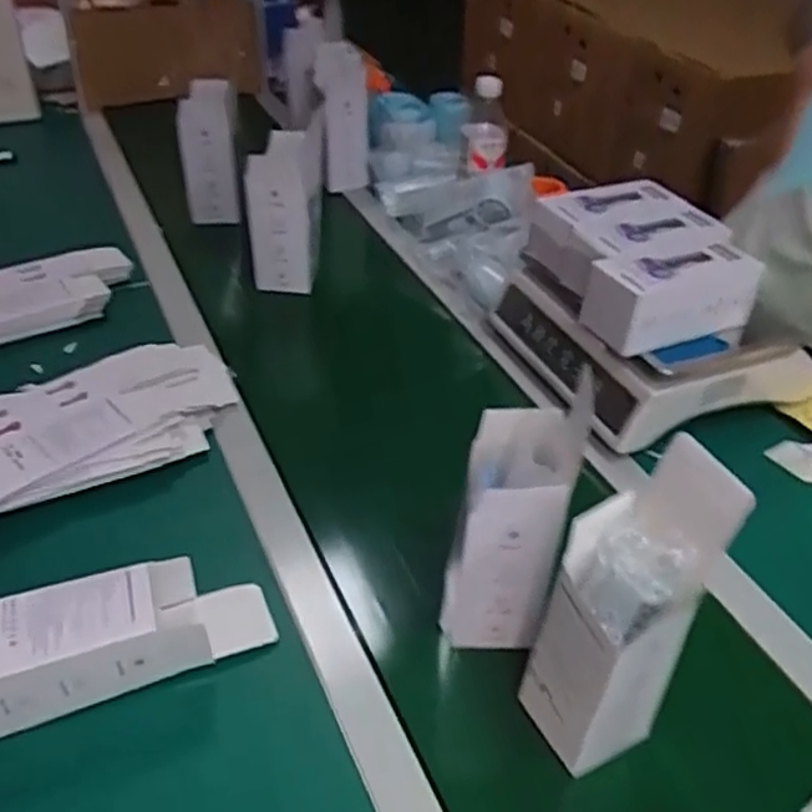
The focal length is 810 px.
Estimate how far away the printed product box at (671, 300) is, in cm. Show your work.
Edge pixels: (579, 314), (758, 287)
Actual size: about 18.5 cm
Size in the image = sqrt((758 - 579)^2 + (314 - 287)^2) = 181 px
Distance = focal length * actual size / size in the image = 810 * 18.5 / 181 = 82.8 cm
